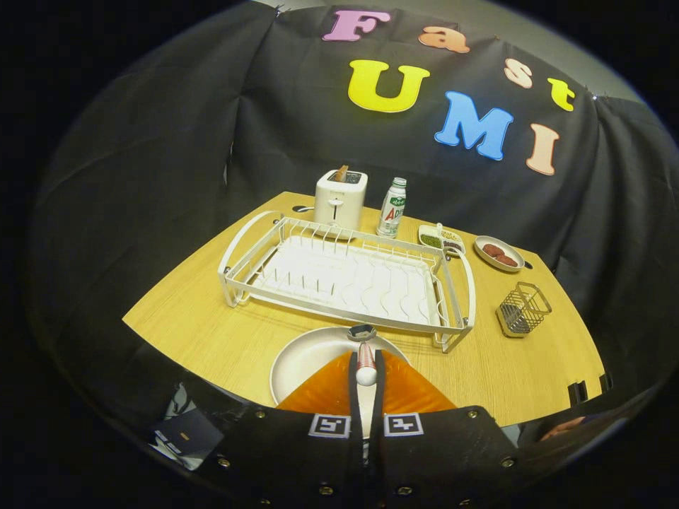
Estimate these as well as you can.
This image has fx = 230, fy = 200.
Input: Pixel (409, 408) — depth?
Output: The estimated depth of pixel (409, 408) from the camera is 70 mm.
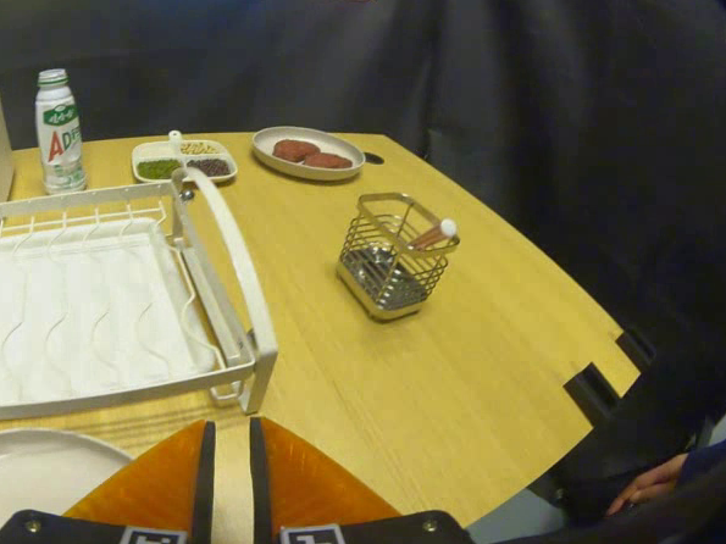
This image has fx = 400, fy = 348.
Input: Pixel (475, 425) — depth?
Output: The estimated depth of pixel (475, 425) from the camera is 301 mm.
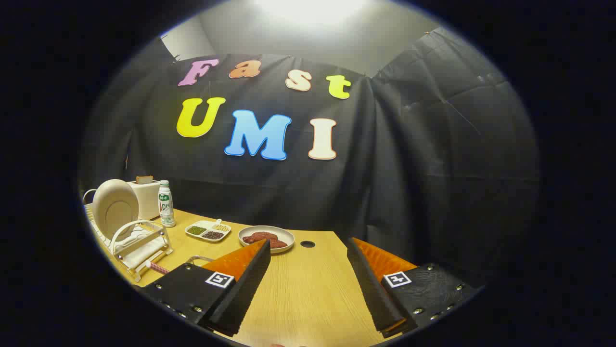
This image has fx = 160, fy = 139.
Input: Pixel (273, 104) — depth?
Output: The estimated depth of pixel (273, 104) from the camera is 844 mm.
